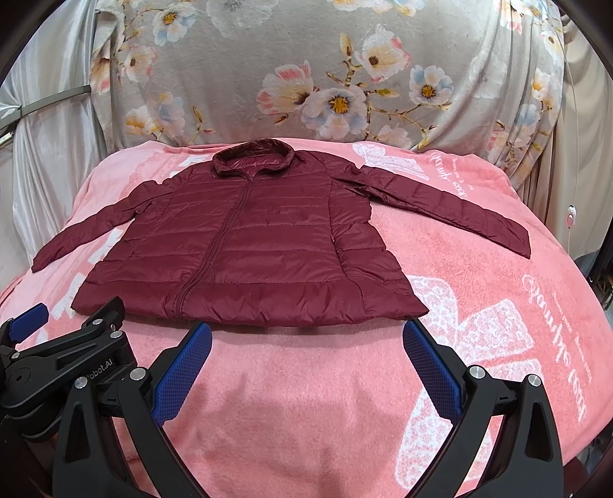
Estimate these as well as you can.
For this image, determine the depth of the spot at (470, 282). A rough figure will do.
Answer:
Somewhere near 29 cm.
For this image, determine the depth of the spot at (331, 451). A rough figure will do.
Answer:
Somewhere near 15 cm.
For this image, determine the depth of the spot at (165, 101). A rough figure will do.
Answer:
Somewhere near 58 cm.
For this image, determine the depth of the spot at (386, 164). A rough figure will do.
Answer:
Somewhere near 63 cm.
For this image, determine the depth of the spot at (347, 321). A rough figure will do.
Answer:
Somewhere near 22 cm.
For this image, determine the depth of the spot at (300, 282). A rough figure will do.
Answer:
Somewhere near 27 cm.
